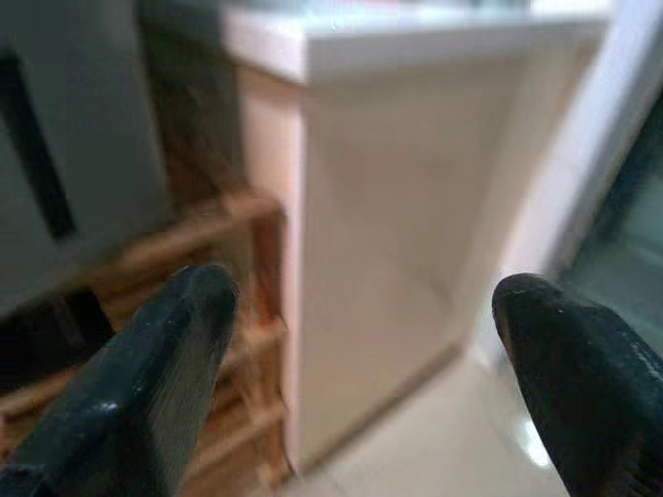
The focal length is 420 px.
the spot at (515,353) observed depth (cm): 9
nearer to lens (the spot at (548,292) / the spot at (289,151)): spot at (548,292)
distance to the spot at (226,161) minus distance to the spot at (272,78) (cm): 12
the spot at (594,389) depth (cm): 7
